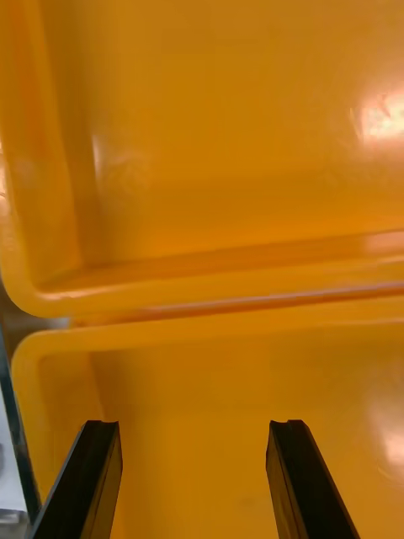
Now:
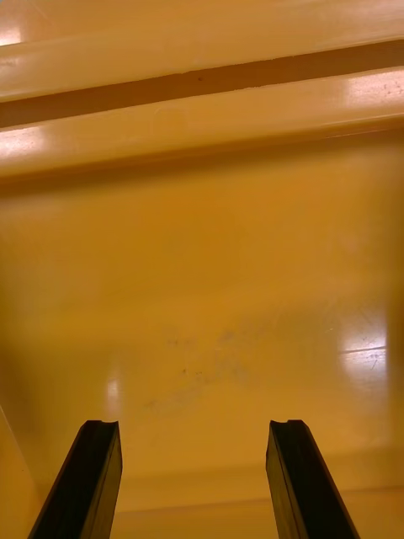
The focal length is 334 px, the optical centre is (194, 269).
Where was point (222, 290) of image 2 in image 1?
[311, 405]
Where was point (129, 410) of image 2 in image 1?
[225, 503]
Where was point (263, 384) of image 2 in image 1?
[343, 487]
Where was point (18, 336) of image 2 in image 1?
[144, 433]
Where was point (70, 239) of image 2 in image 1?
[197, 361]
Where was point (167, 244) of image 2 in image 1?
[271, 368]
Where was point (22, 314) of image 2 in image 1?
[151, 416]
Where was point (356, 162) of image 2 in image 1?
out of view
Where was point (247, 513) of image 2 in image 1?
out of view
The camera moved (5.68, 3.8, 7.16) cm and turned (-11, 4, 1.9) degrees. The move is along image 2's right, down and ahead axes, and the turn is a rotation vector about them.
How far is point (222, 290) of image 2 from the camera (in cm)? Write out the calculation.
In image 1: (311, 405)
Lens distortion: small
With the camera's turn undone = (311, 405) rotated by (11, -4, -1.9) degrees = (283, 330)
Shift in x = 283 - 222 = 61 px
Pixels from centre = 283 - 194 = 89 px
Depth = (focal length × move right - pixels from centre × move ahead) / shift = (334 × 5.68 - 89 × 7.16) / 61 = (1897.12 - 637.24) / 61 = 1259.88 / 61 = 20.7 cm
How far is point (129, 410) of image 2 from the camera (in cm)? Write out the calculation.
In image 1: (225, 503)
Lens distortion: too large to triangulate
Depth ≈ 23.3 cm
